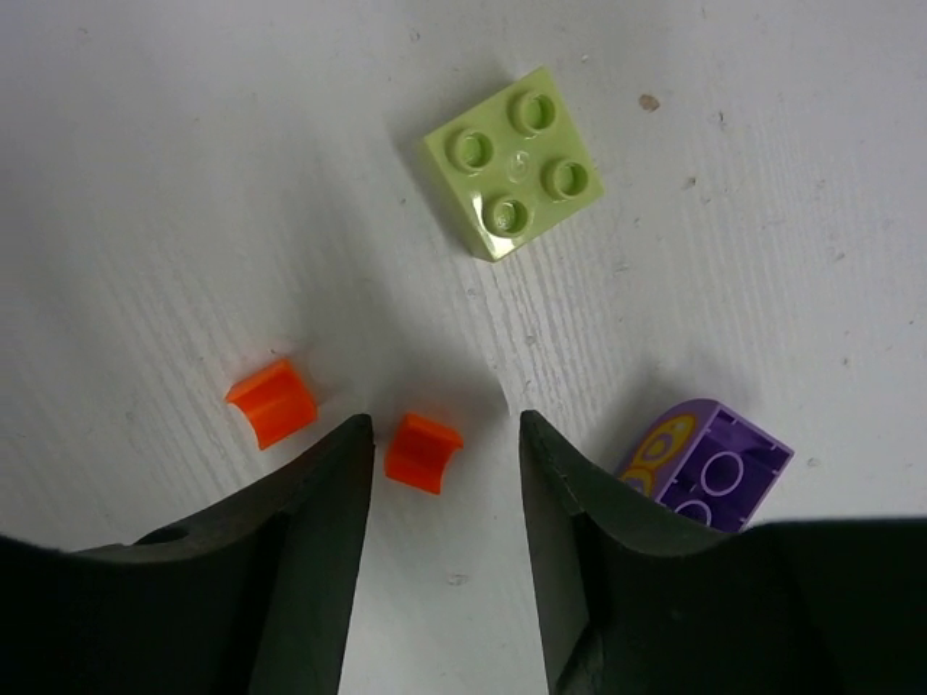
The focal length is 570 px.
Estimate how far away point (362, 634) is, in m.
0.17
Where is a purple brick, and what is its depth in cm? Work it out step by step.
Location: (703, 462)
Endpoints: (651, 428), (760, 501)
Apparent span = sqrt((760 - 651)^2 + (501 - 428)^2) = 131 px
Physical span ≈ 3.6 cm
Distance from the camera = focal length * physical span / apparent span = 570 * 3.6 / 131 = 15.7 cm
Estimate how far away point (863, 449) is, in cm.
19.2
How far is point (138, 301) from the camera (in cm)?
13.3
